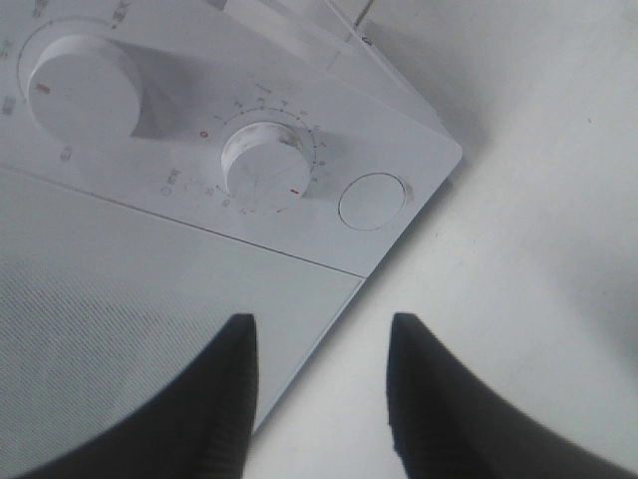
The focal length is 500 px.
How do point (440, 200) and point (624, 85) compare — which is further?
point (440, 200)

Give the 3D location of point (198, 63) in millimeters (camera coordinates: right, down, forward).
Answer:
(-46, -61, 193)

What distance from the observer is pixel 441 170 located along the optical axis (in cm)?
25.2

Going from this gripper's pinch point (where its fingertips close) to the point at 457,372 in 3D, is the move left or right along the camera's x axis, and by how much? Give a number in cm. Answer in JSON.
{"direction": "right", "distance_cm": 2.5}

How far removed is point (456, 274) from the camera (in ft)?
0.83

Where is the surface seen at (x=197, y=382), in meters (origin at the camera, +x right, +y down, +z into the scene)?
(-0.020, 0.027, 0.085)

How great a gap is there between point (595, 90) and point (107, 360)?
27.8 cm

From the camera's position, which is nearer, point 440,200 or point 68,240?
point 68,240

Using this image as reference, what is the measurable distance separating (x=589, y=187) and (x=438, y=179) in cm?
7.0

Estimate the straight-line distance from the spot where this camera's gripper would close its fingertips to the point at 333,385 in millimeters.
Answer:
204

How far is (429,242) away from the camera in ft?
0.91

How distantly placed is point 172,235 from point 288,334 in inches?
3.99

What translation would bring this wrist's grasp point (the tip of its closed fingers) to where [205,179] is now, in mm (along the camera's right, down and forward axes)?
(-51, -50, 103)

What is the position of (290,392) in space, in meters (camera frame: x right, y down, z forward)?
(-0.020, 0.120, 0.351)

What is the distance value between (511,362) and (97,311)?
19.9 centimetres

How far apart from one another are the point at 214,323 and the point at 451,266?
0.13 meters

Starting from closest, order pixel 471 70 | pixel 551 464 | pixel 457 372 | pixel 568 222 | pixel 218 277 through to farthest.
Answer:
pixel 551 464
pixel 457 372
pixel 568 222
pixel 218 277
pixel 471 70

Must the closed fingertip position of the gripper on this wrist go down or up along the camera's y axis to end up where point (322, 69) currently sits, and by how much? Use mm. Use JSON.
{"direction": "up", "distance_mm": 94}

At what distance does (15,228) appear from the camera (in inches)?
8.53

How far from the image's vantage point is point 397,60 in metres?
0.37

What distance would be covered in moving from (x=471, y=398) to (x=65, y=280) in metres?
0.21

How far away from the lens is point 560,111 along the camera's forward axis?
23.2cm

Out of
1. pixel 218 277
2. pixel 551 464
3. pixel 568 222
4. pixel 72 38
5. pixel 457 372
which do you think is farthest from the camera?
pixel 218 277

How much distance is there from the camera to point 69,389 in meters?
0.28

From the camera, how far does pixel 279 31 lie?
0.21 metres

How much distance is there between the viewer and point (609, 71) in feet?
0.71

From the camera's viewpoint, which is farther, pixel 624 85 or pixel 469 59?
pixel 469 59
